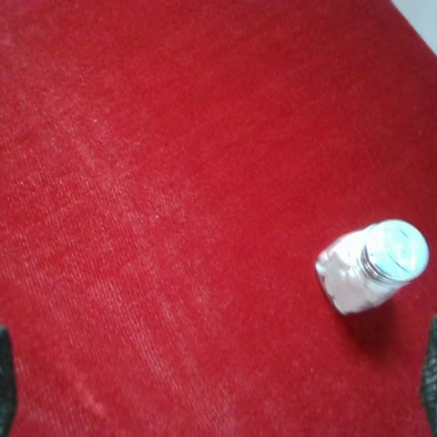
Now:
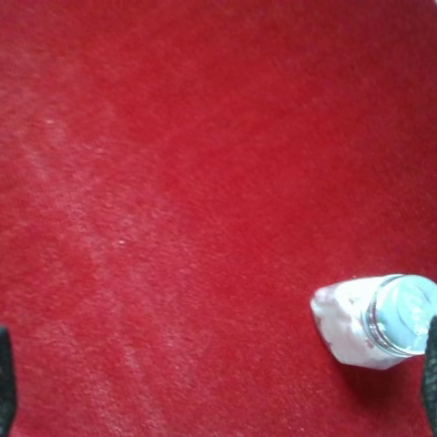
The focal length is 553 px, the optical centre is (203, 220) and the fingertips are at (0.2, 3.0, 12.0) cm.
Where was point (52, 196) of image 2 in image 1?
[99, 180]
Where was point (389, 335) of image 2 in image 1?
[379, 267]
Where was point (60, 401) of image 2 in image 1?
[110, 346]
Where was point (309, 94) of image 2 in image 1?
[308, 97]
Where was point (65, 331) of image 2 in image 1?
[112, 289]
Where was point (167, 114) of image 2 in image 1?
[190, 114]
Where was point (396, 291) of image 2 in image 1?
[383, 233]
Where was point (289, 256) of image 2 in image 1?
[295, 228]
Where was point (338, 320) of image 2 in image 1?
[338, 269]
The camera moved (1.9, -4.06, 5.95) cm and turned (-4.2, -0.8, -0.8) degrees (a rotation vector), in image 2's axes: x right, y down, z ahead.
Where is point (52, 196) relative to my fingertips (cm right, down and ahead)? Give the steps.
In image 1: (99, 180)
Lens distortion: small
With the camera's turn undone = (99, 180) rotated by (4.2, 0.8, 0.8) degrees = (107, 138)
Parallax in y = 138 - 196 = -58 px
Pixels from centre = 138 - 220 = -82 px
Depth = (focal length · move down - pixels from centre · move ahead) / parallax = (553 · (-4.06) - (-82) · 5.95) / (-58) = (-2245.18 - (-487.9)) / (-58) = -1757.28 / (-58) = 30.3 cm
Right of the camera = (x - centre x) · depth / focal length = (52 - 203) · 30.3 / 553 = -8.3 cm
Down from the camera = (y - centre y) · depth / focal length = (196 - 220) · 30.3 / 553 = -1.3 cm
Offset = (right, down, depth) - fingertips = (-8.3, -1.3, 30.3) - (0.2, 3.0, 12.0) = (-8.5, -4.3, 18.3) cm
Is that point where the fingertips would close? no
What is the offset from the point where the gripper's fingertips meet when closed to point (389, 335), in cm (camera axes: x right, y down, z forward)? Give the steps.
In image 1: (379, 267)
Lens distortion: small
With the camera's turn undone = (379, 267) rotated by (4.2, 0.8, 0.8) degrees = (386, 229)
Parallax in y = 229 - 335 = -106 px
Pixels from centre = 229 - 220 = 9 px
Depth = (focal length · move down - pixels from centre · move ahead) / parallax = (553 · (-4.06) - 9 · 5.95) / (-106) = (-2245.18 - 53.55) / (-106) = -2298.73 / (-106) = 21.7 cm
Right of the camera = (x - centre x) · depth / focal length = (389 - 203) · 21.7 / 553 = 7.3 cm
Down from the camera = (y - centre y) · depth / focal length = (335 - 220) · 21.7 / 553 = 4.5 cm
Offset = (right, down, depth) - fingertips = (7.3, 4.5, 21.7) - (0.2, 3.0, 12.0) = (7.1, 1.5, 9.7) cm
Is that point where the fingertips would close? no
